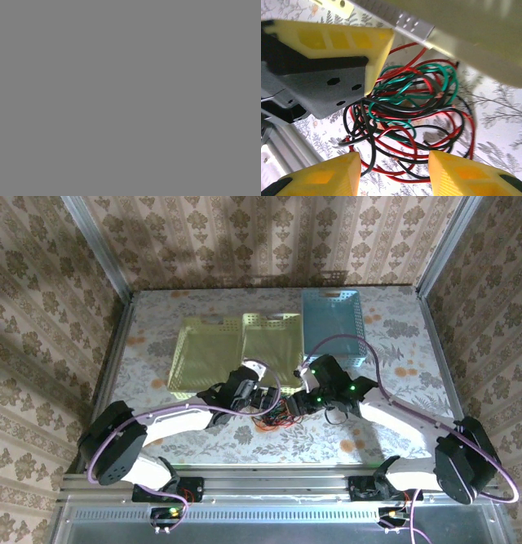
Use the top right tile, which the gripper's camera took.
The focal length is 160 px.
Depth reading at the counter at (497,122)? I need it in millimetres. Leave out the unit.
147
Depth reading at the surface at (335,46)? I need it in millimetres. Leave out the unit.
68
Depth reading at the surface at (441,149)? I need it in millimetres. Leave out the unit.
161
Depth reading at the surface at (466,44)? I need it in millimetres. Leave out the unit.
85
Depth reading at the surface at (431,146)? I need it in millimetres. Leave out the unit.
168
Depth reading at the surface at (444,167)? I need it in millimetres. Leave out the unit.
69
Quick one: depth of the surface at (441,79)? I need it in millimetres. Leave out the unit.
167
